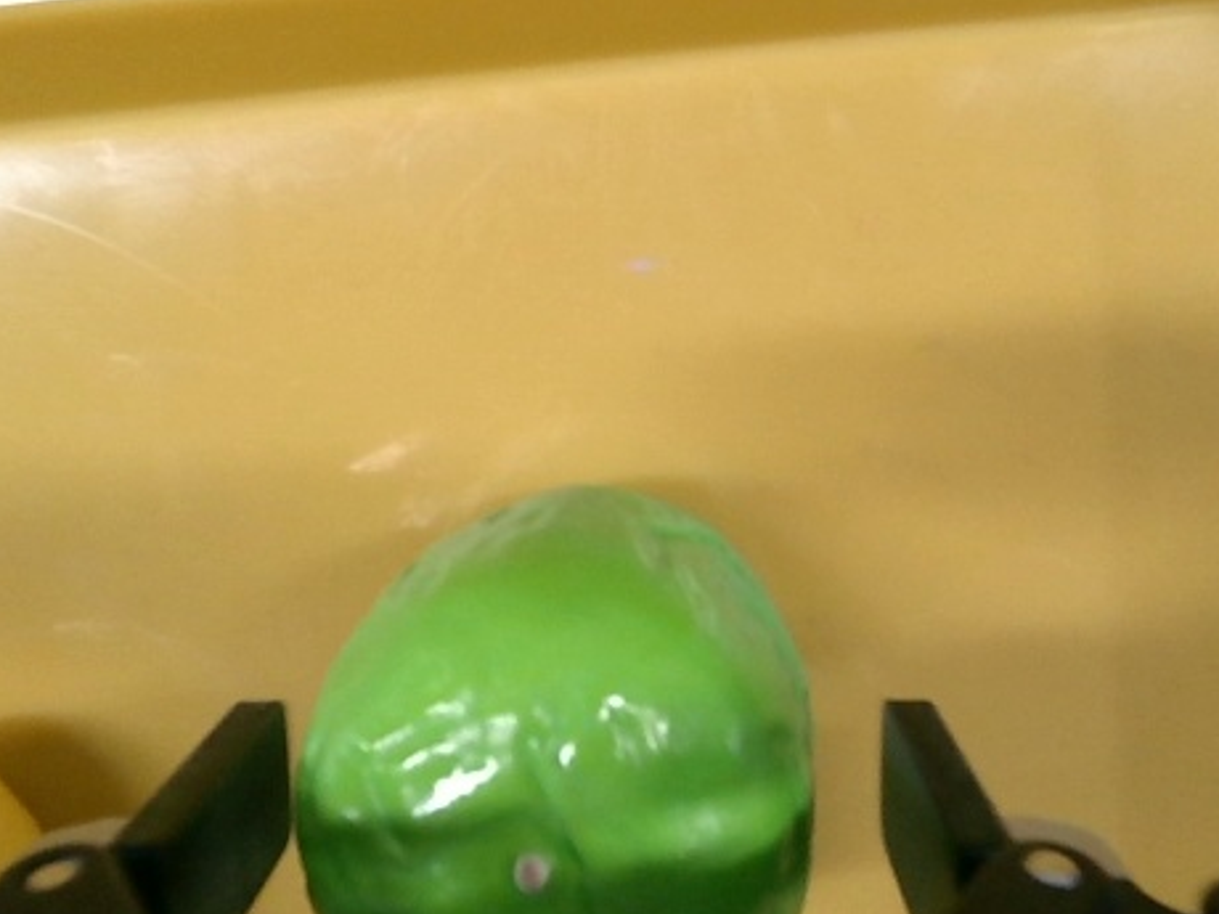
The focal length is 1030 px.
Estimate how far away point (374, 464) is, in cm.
18.2
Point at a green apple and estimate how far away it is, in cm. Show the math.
Position in the image: (560, 721)
Edge pixels: (303, 748), (812, 748)
Size in pixels = 812 - 303 = 509 px
Actual size ≈ 6.6 cm
Depth = focal length · actual size / size in pixels = 1030 · 6.6 / 509 = 13.4 cm
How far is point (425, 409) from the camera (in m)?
0.180
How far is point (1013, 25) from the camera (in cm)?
17.0
